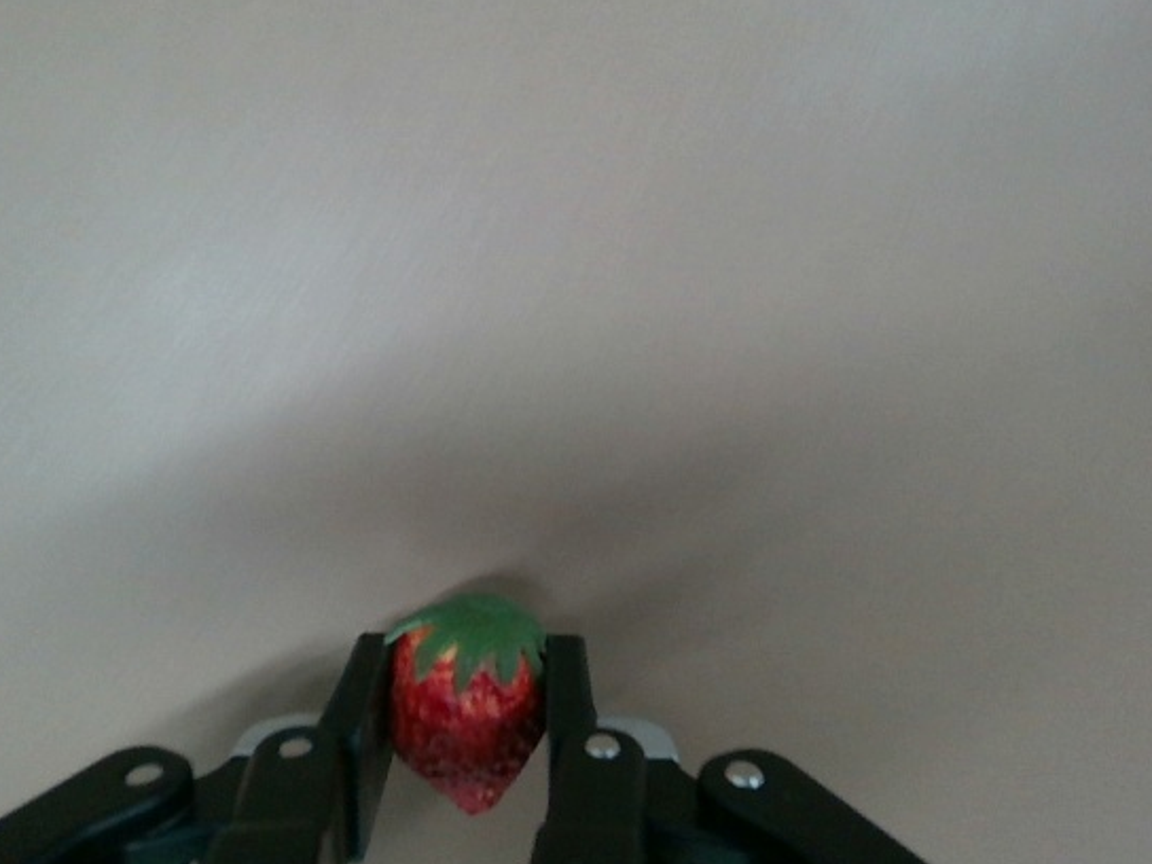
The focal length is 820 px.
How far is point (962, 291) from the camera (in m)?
0.19
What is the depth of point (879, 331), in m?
0.19
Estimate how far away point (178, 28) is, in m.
0.17
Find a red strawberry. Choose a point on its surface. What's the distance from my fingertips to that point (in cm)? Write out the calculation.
Where the fingertips would meet: at (467, 683), depth: about 16.4 cm
Red strawberry: at (466, 691), depth: about 14.0 cm
Forward = object depth - fingertip depth = 14.0 - 16.4 = -2.4 cm
Right of the fingertips: about 0.1 cm
Down from the fingertips: about -0.8 cm
Total distance = sqrt(forward^2 + right^2 + down^2) = sqrt((-2.4)^2 + 0.1^2 + (-0.8)^2) = 2.5 cm
